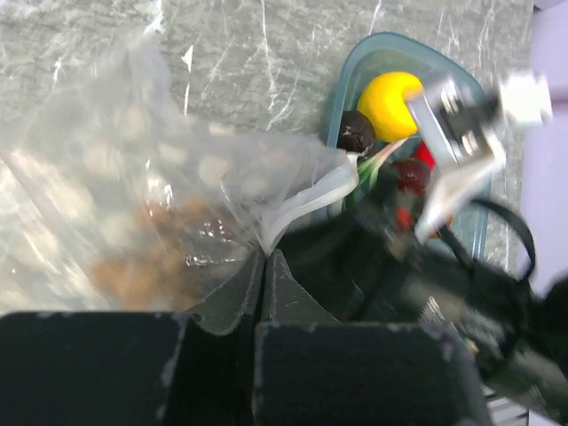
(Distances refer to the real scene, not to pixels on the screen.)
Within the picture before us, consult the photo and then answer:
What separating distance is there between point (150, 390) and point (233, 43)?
0.389 meters

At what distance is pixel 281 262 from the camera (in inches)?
4.88

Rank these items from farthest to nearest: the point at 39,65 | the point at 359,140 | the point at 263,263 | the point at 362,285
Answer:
the point at 359,140, the point at 39,65, the point at 362,285, the point at 263,263

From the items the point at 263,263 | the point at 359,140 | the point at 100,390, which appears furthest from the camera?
the point at 359,140

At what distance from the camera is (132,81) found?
319 mm

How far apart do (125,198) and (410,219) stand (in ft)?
0.837

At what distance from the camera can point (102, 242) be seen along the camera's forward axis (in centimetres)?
30.9

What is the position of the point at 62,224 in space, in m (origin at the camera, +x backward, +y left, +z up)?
(-0.295, 0.189, -0.008)

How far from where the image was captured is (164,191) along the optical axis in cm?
30.4

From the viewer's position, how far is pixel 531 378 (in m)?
0.158

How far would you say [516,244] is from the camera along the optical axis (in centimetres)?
61.9

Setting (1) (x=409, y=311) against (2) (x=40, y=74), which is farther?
(2) (x=40, y=74)

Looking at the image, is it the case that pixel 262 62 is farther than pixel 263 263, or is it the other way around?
pixel 262 62

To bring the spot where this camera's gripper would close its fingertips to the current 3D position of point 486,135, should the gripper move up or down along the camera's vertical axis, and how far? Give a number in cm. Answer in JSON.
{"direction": "up", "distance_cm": 5.2}

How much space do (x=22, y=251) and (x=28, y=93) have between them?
130 millimetres

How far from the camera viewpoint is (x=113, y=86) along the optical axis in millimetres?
311

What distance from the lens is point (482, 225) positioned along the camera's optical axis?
1.445 feet

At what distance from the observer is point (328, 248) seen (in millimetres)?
158

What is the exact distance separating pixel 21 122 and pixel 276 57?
25.3 cm

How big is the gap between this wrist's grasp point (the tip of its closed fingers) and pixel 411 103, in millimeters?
93

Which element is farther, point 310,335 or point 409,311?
point 409,311

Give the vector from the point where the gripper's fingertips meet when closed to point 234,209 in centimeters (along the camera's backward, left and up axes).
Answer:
(-15.0, 3.5, 2.2)

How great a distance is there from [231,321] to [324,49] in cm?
41.3

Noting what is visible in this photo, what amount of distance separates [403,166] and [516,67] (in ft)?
1.256

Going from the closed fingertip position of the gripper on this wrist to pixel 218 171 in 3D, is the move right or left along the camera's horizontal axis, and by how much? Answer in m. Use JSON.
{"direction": "left", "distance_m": 0.050}

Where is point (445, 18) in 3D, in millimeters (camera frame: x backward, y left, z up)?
(-518, -246, 297)

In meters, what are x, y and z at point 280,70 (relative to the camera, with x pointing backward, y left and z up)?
(-0.389, 0.003, 0.163)
